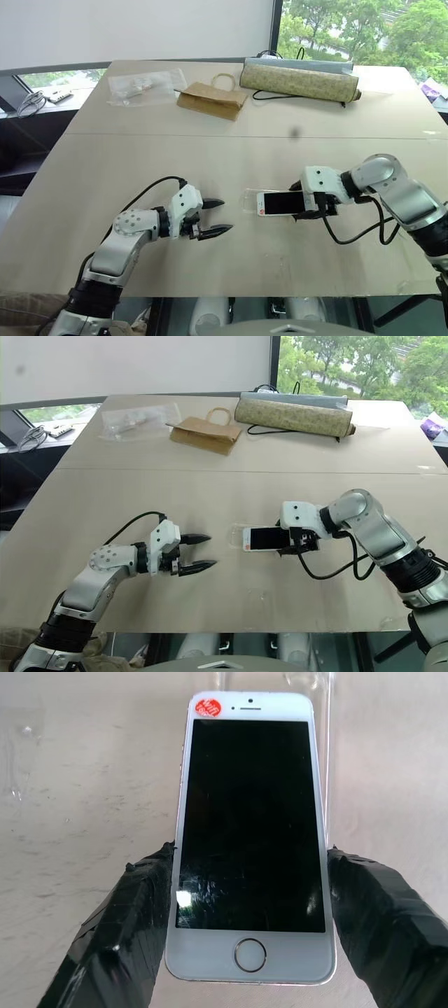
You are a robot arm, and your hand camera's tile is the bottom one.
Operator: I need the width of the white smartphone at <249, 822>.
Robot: 54 mm
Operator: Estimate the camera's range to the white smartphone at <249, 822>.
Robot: 102 mm
